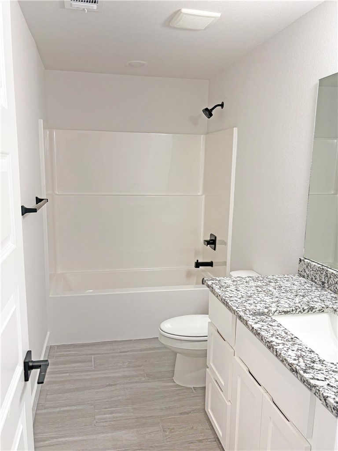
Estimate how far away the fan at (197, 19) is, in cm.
202.5
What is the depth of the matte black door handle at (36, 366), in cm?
98.9
